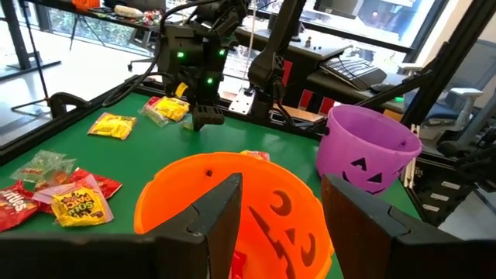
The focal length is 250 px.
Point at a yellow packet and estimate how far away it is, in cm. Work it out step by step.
Position in the image: (78, 208)
Edge pixels: (73, 190), (82, 226)
Size in the image = sqrt((82 - 73)^2 + (226 - 190)^2) = 37 px
True size ≈ 5.0 cm
Depth = focal length * true size / size in the image = 250 * 5.0 / 37 = 33.8 cm
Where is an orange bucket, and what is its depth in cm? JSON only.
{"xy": [281, 204], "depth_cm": 30.2}
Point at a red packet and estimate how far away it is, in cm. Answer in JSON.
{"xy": [18, 205], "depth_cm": 31.5}
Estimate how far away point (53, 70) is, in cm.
255.7
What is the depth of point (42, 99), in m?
2.073
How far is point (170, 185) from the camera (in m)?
0.261
